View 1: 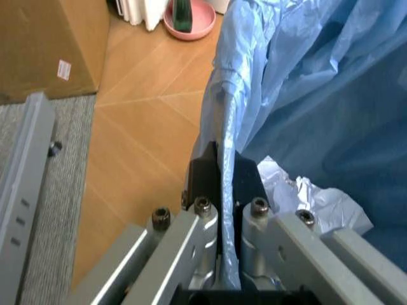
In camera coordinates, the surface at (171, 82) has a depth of 27.0 in.
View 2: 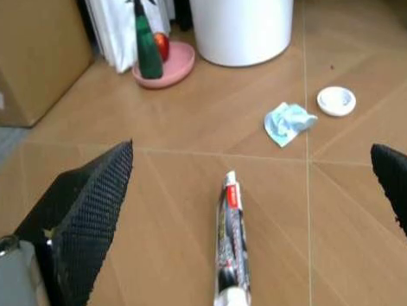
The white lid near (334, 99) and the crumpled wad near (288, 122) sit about 5.7 in from each other.
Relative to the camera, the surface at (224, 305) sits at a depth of 16.9 in.
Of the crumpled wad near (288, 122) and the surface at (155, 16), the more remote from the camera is the surface at (155, 16).
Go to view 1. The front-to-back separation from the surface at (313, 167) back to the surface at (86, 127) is 13.9 in.
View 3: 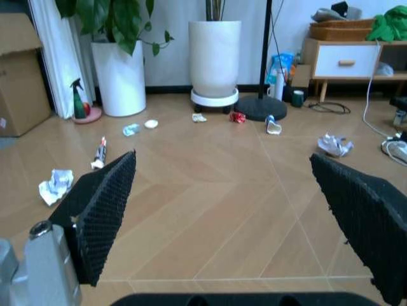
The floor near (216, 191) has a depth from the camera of 36.9 in.
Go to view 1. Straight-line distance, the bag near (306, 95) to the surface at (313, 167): 3.2 in.
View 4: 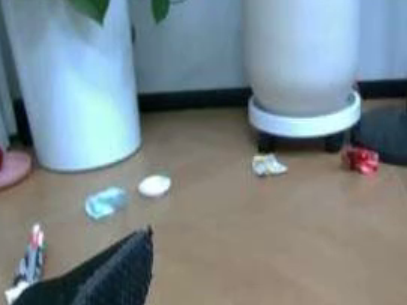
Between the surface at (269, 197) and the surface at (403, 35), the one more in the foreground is the surface at (269, 197).
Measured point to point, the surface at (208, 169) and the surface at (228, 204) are 9.2 in apart.
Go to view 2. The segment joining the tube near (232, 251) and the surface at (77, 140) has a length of 21.4 in.
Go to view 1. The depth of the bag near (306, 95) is 7.4 in.
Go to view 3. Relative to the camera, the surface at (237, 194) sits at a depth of 36.2 in.
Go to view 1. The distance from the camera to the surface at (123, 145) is 22.4 in.
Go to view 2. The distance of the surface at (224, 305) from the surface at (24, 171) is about 24.2 in.
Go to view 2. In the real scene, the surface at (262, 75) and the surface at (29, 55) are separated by 27.3 in, point to point.
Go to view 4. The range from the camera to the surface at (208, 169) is 63.0 in.
